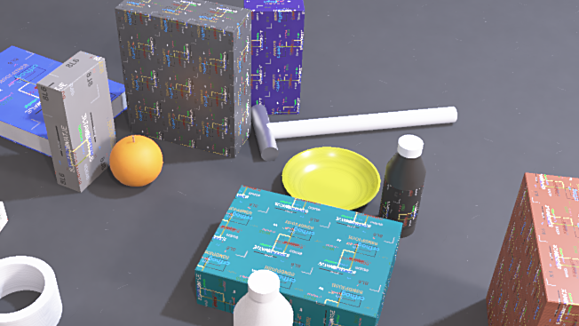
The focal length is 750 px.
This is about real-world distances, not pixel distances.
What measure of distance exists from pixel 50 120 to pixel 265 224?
0.320 metres

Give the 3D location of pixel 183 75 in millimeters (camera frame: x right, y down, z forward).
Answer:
(-150, -124, 1057)

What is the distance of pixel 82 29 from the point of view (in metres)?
1.399

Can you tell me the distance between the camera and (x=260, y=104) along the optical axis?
1.197 m

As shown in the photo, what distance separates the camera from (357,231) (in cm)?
92.5

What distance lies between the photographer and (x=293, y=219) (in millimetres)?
936

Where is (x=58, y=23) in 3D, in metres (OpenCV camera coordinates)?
(-0.438, -0.264, 1.414)

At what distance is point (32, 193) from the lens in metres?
1.047

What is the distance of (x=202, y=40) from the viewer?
101.0 centimetres

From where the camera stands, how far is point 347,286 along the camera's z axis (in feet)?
2.806

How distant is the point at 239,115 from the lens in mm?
1094

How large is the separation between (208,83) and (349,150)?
0.230 meters

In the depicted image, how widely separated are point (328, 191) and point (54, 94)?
394mm

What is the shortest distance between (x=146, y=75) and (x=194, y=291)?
0.338m

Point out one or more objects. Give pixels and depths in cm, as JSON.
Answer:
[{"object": "hammer", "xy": [339, 125], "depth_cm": 116.2}, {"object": "bottle", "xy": [403, 185], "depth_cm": 94.6}, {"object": "box", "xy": [78, 119], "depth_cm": 99.3}]
